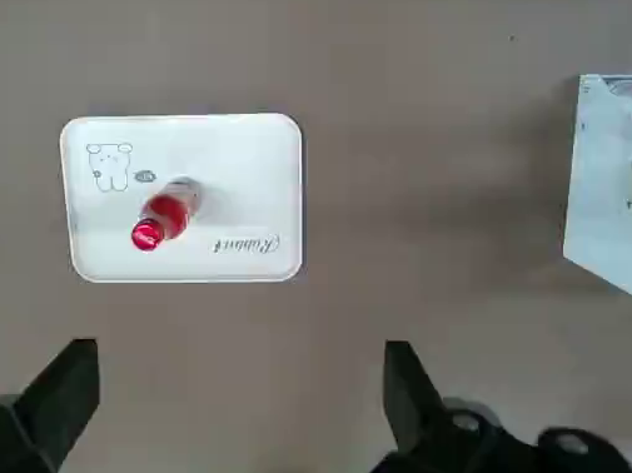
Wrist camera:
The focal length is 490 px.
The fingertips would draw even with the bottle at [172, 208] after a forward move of 35 centimetres.
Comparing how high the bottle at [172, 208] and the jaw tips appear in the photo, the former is higher.
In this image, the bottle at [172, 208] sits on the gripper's left.
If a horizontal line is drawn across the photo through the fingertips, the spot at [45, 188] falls above it.
